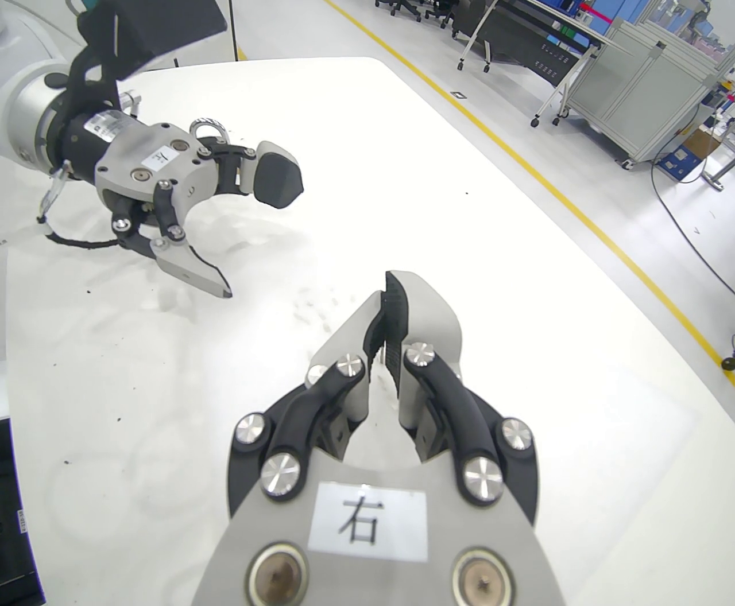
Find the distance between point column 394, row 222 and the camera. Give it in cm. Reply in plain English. Estimated at 32.5 cm.
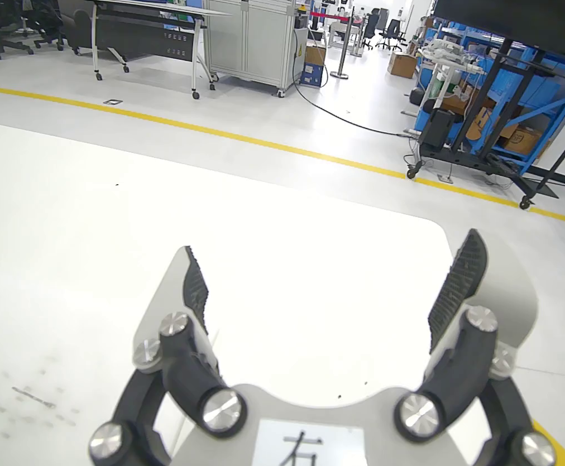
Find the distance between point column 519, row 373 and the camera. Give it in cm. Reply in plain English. Estimated at 92.5 cm.
